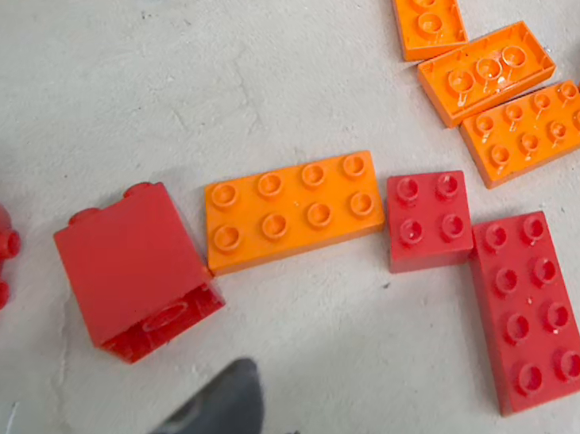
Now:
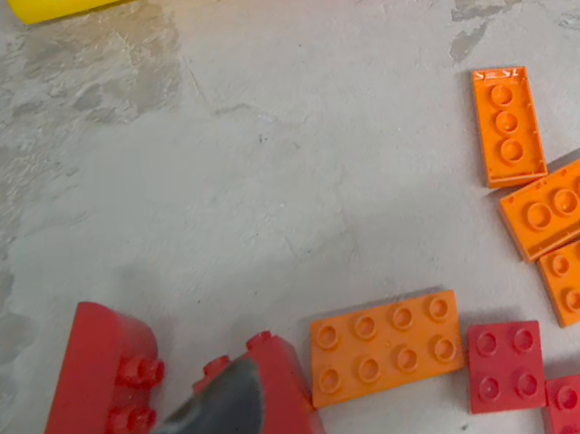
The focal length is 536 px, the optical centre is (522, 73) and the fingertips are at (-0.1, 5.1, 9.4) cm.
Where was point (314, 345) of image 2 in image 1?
[209, 206]
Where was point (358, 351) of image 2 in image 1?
[262, 209]
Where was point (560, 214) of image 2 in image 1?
[483, 80]
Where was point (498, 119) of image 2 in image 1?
out of view
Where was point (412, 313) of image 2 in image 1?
[325, 171]
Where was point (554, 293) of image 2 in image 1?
[480, 152]
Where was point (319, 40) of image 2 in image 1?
out of view
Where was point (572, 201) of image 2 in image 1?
[495, 68]
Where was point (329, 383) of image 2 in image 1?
[227, 241]
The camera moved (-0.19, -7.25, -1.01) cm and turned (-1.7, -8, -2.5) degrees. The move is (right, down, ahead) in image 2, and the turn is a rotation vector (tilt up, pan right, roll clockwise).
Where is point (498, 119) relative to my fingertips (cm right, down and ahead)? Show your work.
Same point in image 1: out of view, so can't triangulate
Depth by eye ≈ 29.4 cm
Right of the camera = (x - centre x) · depth / focal length = (498 - 522) · 29.4 / 536 = -1.3 cm
Down from the camera = (y - centre y) · depth / focal length = (119 - 73) · 29.4 / 536 = 2.5 cm
From the fingertips = (right, down, depth) - fingertips = (-1.3, 2.5, 29.4) - (-0.1, 5.1, 9.4) = (-1.2, -2.6, 20.0) cm
Between the fingers? no
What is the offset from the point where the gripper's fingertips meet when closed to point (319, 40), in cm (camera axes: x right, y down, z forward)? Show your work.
Same point in image 1: out of view, so can't triangulate
Depth by eye ≈ 31.6 cm
Right of the camera = (x - centre x) · depth / focal length = (319 - 522) · 31.6 / 536 = -12.0 cm
Down from the camera = (y - centre y) · depth / focal length = (40 - 73) · 31.6 / 536 = -1.9 cm
From the fingertips = (right, down, depth) - fingertips = (-12.0, -1.9, 31.6) - (-0.1, 5.1, 9.4) = (-11.9, -7.0, 22.2) cm
Between the fingers? no
